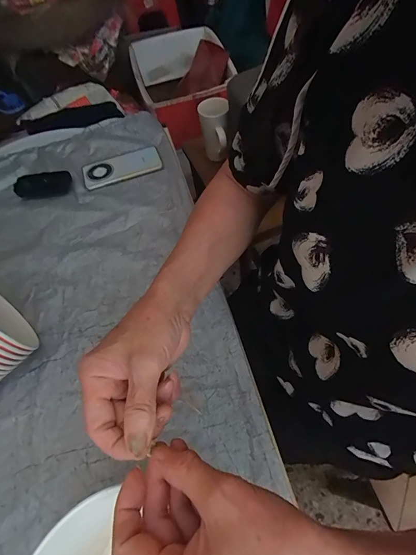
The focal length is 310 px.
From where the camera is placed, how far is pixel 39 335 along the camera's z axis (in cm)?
46.2

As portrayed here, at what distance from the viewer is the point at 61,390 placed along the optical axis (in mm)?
420

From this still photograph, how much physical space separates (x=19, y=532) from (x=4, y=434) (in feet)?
0.361

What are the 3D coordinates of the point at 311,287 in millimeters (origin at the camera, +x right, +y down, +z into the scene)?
(96, 9, 291)

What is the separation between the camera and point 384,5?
0.612 feet

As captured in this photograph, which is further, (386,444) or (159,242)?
(159,242)

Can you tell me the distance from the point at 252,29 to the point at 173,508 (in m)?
2.143

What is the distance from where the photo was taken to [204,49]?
1310 millimetres

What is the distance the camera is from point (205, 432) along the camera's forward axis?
379mm

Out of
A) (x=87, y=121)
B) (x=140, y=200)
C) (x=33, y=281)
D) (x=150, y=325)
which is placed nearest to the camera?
(x=150, y=325)

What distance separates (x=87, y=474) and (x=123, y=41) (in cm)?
180.4

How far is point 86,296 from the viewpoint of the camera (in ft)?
1.616

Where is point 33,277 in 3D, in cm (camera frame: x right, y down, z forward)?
(-29.0, 0.0, 51.9)

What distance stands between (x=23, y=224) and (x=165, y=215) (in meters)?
0.268

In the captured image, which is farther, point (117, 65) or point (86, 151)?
point (117, 65)

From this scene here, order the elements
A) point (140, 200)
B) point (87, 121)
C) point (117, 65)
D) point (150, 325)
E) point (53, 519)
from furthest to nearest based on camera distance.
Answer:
1. point (117, 65)
2. point (87, 121)
3. point (140, 200)
4. point (53, 519)
5. point (150, 325)

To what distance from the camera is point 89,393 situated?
0.782 feet

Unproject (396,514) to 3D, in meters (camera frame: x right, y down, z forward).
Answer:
(0.280, 0.353, 0.464)

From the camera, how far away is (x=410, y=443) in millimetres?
343

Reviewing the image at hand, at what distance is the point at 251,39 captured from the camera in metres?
1.721

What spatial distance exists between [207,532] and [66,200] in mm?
599

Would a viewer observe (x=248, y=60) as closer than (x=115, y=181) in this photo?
No

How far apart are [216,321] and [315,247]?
221mm
